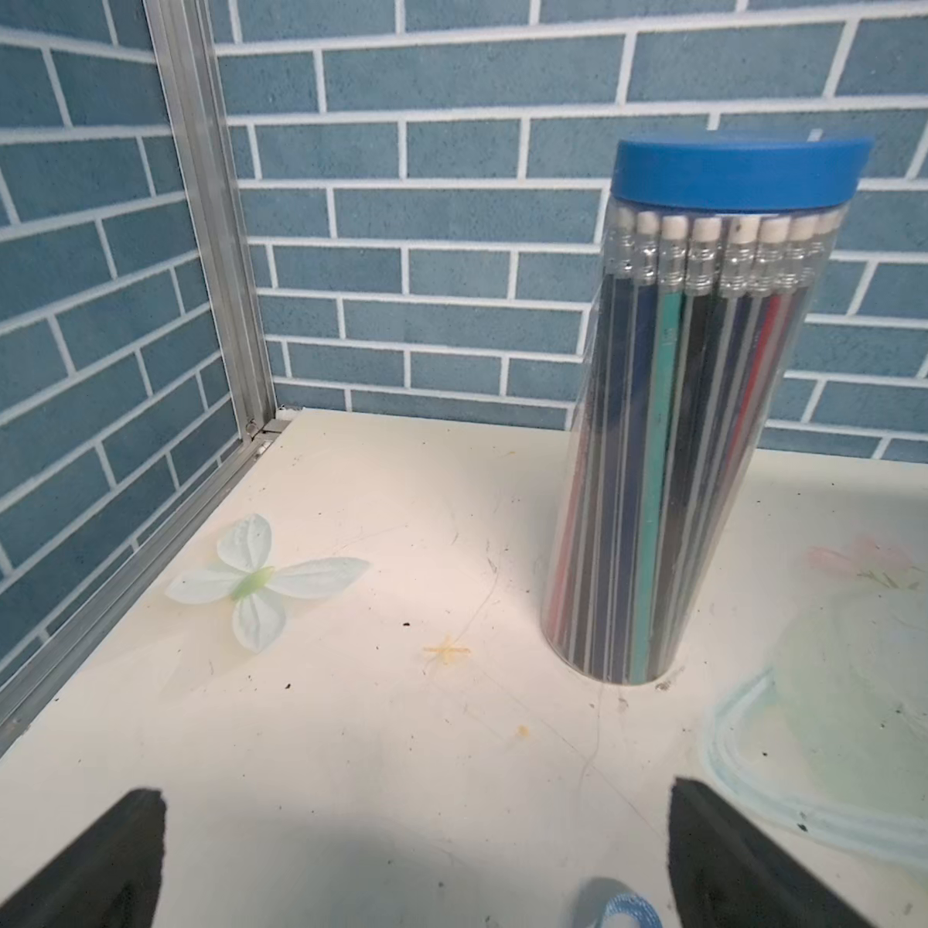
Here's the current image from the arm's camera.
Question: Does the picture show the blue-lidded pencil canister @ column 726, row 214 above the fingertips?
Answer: Yes.

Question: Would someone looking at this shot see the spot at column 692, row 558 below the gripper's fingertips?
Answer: No.

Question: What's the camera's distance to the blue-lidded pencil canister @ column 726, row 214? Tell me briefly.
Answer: Somewhere near 14.1 centimetres.

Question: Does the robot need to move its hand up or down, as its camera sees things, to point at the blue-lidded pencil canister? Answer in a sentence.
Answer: The gripper should go up.

